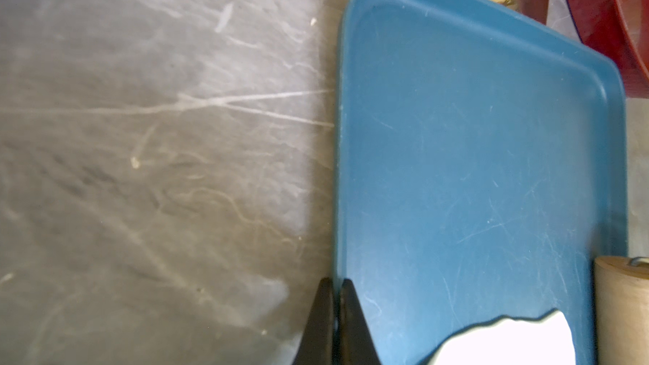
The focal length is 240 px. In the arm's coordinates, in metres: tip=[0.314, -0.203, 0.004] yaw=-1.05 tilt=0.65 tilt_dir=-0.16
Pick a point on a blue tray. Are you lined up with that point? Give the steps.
Blue tray: pixel (480, 206)
Where the gripper would land if lowered straight down: (330, 290)
Offset right in the image ~ 0.089 m
Offset up in the image ~ 0.025 m
Image right, in the arm's axes = (cos(yaw), sin(yaw)) = (cos(-1.05), sin(-1.05)) = (0.498, -0.867)
Image up, in the arm's axes = (-sin(yaw), cos(yaw)) = (0.867, 0.498)
Move = offset right * image right + offset up * image up = 0.089 * (0.498, -0.867) + 0.025 * (0.867, 0.498) = (0.066, -0.065) m
Goal = tip + move = (0.314, -0.203) + (0.066, -0.065) = (0.380, -0.268) m
Length of the move = sqrt(0.066**2 + (-0.065)**2) = 0.093 m
Lined up (within 0.02 m)? 0.093 >= 0.02, so no
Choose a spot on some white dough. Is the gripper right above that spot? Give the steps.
White dough: pixel (521, 348)
Where the gripper would land if lowered straight down: (330, 290)
Offset right in the image ~ 0.119 m
Offset up in the image ~ -0.054 m
Image right, in the arm's axes = (cos(yaw), sin(yaw)) = (cos(-1.05), sin(-1.05)) = (0.498, -0.867)
Image up, in the arm's axes = (-sin(yaw), cos(yaw)) = (0.867, 0.498)
Move = offset right * image right + offset up * image up = 0.119 * (0.498, -0.867) + (-0.054) * (0.867, 0.498) = (0.012, -0.130) m
Goal = tip + move = (0.314, -0.203) + (0.012, -0.130) = (0.326, -0.333) m
Length of the move = sqrt(0.012**2 + (-0.130)**2) = 0.131 m
Lined up (within 0.02 m)? 0.131 >= 0.02, so no
